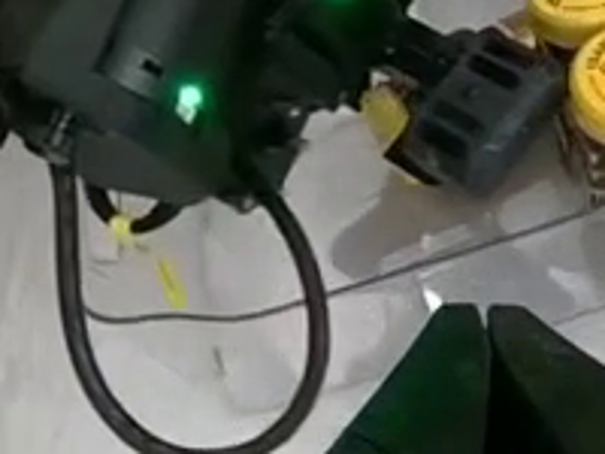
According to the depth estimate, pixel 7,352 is 0.504 meters from the camera.
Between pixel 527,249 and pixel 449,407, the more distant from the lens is pixel 527,249.
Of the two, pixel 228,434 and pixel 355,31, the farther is pixel 228,434.
